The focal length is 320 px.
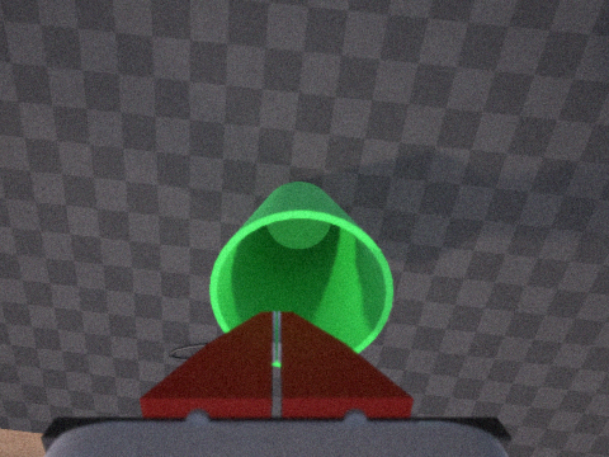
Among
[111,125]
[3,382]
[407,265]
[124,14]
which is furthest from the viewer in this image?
[3,382]

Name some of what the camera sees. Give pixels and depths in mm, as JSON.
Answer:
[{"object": "cup", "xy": [303, 268], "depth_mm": 222}]

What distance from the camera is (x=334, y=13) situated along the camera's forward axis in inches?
7.75

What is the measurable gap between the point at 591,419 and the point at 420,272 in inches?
9.12

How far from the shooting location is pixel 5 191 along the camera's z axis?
0.748 feet

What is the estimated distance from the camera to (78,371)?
0.952 feet

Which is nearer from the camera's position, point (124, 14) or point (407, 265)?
point (124, 14)

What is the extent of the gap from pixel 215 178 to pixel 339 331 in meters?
0.140

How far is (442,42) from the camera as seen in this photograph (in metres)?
0.205

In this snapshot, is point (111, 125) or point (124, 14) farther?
point (111, 125)

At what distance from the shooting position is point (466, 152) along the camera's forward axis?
229mm

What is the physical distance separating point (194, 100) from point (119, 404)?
0.302m

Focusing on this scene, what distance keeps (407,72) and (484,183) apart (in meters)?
0.095

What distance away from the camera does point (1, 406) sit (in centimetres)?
30.5

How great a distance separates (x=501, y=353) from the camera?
0.290 metres

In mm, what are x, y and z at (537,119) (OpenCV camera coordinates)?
(153, -72, 223)

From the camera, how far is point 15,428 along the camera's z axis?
1.036ft

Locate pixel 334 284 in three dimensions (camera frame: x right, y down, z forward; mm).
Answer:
(18, 34, 192)
